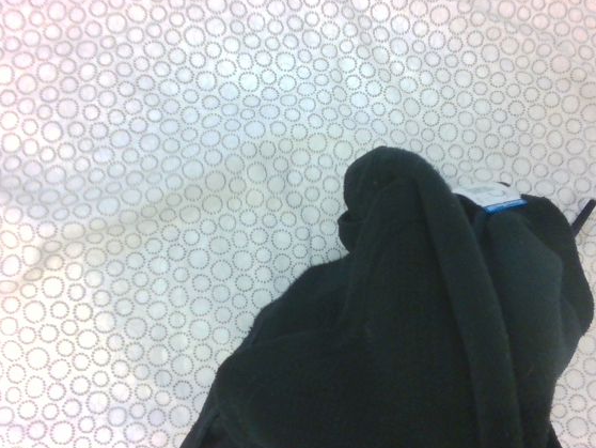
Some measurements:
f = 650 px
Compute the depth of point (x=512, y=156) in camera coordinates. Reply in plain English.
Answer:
Along the camera's viewing axis, point (x=512, y=156) is 54.7 cm out.
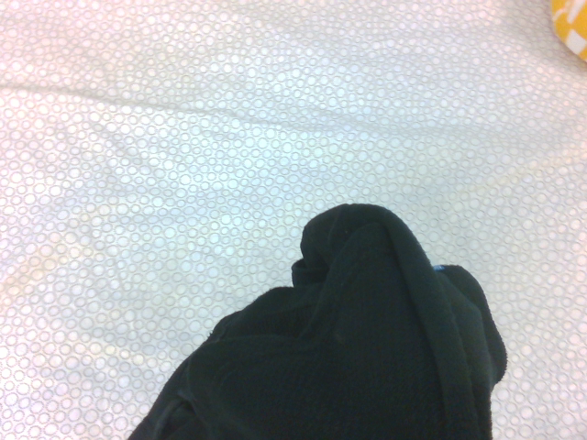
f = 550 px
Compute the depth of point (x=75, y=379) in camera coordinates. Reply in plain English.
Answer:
Along the camera's viewing axis, point (x=75, y=379) is 70.8 cm out.
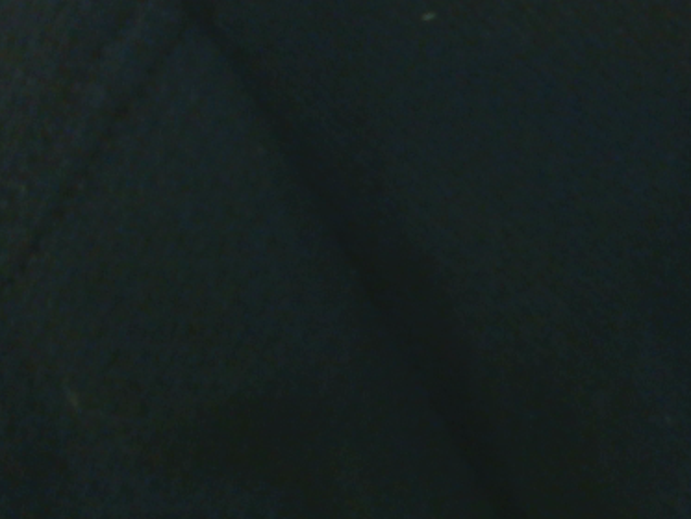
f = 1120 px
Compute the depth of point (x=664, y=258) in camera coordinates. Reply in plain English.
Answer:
Along the camera's viewing axis, point (x=664, y=258) is 14.2 cm out.
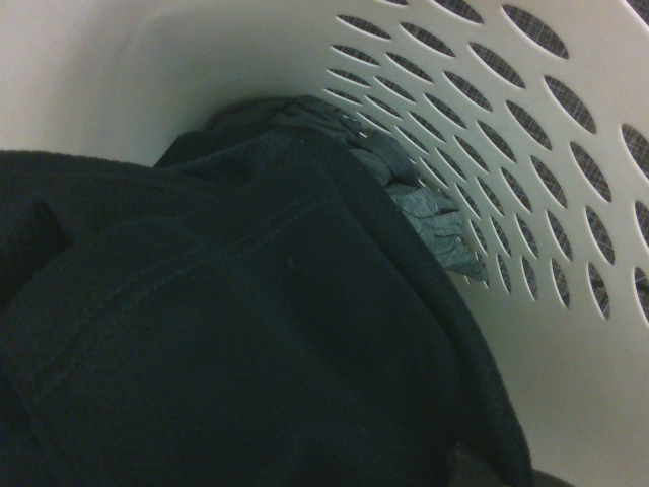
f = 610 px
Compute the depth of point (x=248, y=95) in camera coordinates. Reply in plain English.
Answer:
Along the camera's viewing axis, point (x=248, y=95) is 62.8 cm out.
